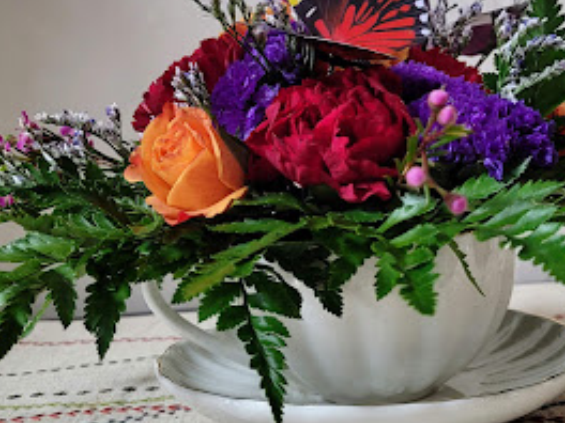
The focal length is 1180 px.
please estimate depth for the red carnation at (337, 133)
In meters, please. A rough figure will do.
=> 0.40 meters
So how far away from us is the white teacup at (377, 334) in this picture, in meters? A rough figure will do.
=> 0.42 meters
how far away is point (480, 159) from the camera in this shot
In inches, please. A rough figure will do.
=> 16 inches
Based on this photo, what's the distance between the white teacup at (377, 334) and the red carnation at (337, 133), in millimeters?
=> 74 millimeters
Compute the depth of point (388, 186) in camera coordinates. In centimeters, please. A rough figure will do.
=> 42 centimeters
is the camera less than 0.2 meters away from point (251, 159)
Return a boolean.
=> False
